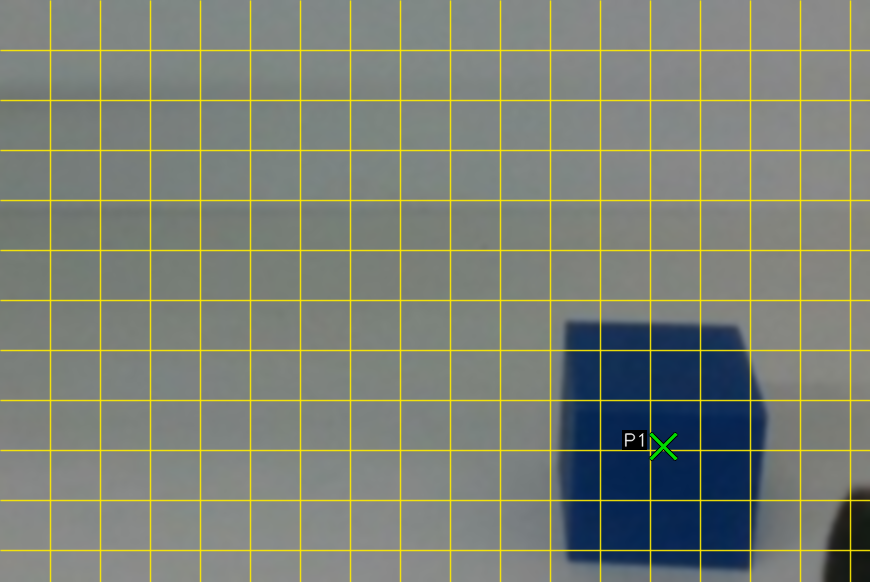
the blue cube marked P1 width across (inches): 2.1
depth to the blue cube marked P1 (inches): 16.1
